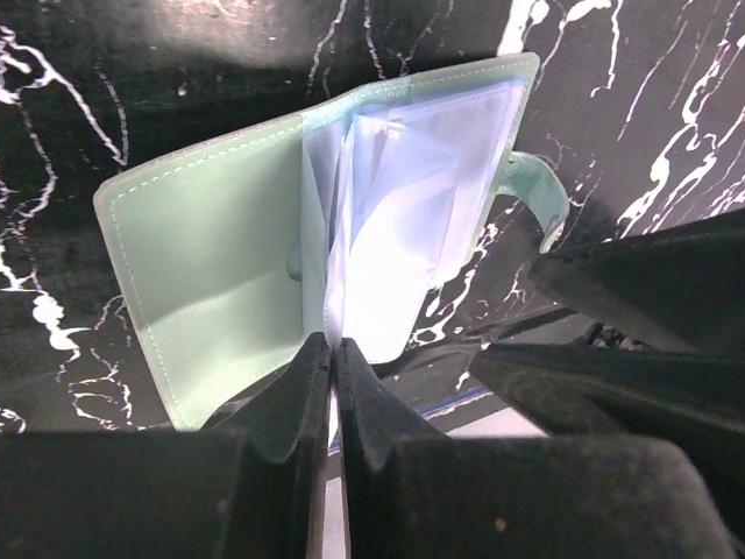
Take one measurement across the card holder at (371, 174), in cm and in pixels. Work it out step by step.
True span ≈ 17.9 cm
Opposite edges: (129, 310), (539, 162)
Apparent span = √((539 − 129)² + (310 − 162)²) = 436 px
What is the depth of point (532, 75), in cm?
18.6
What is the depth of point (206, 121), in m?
0.144
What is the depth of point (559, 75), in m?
0.193
